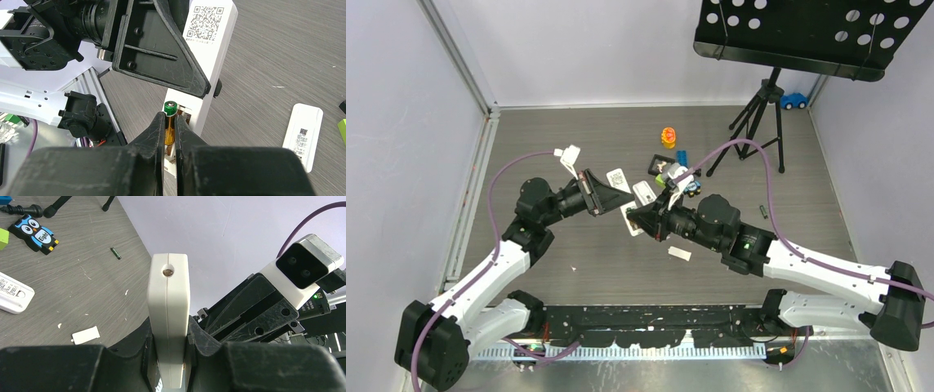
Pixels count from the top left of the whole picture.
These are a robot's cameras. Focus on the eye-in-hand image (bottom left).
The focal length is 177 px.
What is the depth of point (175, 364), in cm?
12.6
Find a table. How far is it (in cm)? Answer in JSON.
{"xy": [81, 277], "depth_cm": 41.3}
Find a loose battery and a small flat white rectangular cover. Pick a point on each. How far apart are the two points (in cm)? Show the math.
Loose battery: pixel (116, 253), depth: about 55.7 cm
Small flat white rectangular cover: pixel (86, 336), depth: about 36.8 cm
Difference across the image: about 21.8 cm
Depth difference = 55.7 - 36.8 = 18.9 cm
Total distance = sqrt(difference across the image^2 + depth difference^2) = sqrt(21.8^2 + 18.9^2) = 28.9 cm
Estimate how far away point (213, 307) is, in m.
0.229
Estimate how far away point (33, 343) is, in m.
0.284
